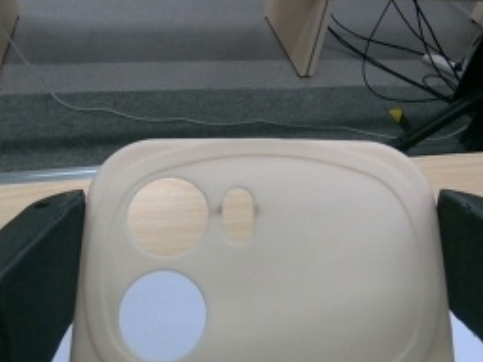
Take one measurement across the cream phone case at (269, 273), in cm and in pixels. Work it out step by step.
True size ~ 8.0 cm
Opposite edges: (80, 273), (442, 273)
Size in the image = 442 - 80 = 362 px
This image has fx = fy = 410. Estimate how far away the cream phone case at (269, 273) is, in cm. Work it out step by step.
Depth = focal length * true size / size in the image = 410 * 8.0 / 362 = 9.1 cm
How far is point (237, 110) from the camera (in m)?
1.48
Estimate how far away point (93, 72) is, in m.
1.56
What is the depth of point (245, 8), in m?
2.06
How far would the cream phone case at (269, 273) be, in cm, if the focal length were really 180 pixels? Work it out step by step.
Depth = focal length * true size / size in the image = 180 * 8.0 / 362 = 4.0 cm
